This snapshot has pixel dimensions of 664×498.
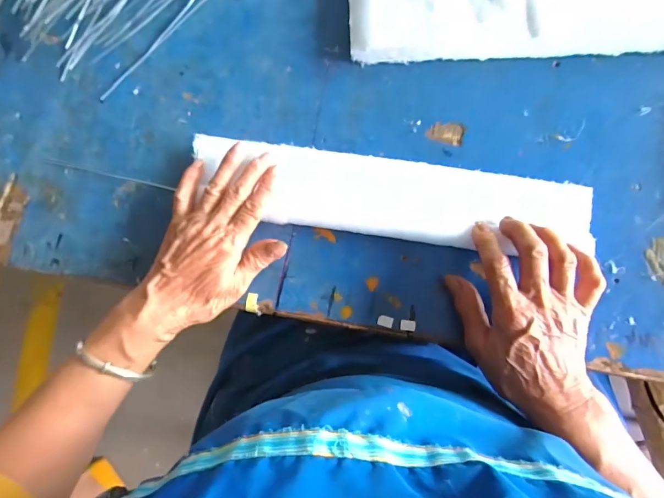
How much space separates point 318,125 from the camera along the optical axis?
1.130 feet

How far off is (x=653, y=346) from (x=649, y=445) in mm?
313

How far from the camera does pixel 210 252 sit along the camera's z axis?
301mm

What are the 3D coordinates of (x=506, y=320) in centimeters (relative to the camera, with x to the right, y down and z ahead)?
(12.2, 5.0, 26.8)

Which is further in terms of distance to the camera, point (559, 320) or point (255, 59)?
point (255, 59)

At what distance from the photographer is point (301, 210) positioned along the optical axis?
1.071 feet

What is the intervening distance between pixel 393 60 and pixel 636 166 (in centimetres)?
22.1

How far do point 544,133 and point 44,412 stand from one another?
1.426 feet

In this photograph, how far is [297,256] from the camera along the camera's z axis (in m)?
0.333

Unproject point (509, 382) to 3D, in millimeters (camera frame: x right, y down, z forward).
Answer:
(126, 95, 272)

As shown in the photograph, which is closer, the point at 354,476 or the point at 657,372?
the point at 354,476

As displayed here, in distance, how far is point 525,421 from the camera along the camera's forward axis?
27.3 centimetres

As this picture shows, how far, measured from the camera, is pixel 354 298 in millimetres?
326

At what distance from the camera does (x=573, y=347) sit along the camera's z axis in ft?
0.895

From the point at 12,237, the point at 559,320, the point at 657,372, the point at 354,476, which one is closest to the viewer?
the point at 354,476

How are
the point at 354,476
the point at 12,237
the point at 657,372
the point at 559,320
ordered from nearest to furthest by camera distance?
the point at 354,476 < the point at 559,320 < the point at 657,372 < the point at 12,237

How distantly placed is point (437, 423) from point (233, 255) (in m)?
0.189

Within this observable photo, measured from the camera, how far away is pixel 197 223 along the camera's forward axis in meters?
0.310

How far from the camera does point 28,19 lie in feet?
1.201

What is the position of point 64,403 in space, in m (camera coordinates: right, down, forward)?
(-0.185, 0.107, 0.266)

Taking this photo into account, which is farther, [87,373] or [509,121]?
[509,121]

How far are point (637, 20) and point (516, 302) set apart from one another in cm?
26.2

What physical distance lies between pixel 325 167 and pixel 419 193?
0.083 m
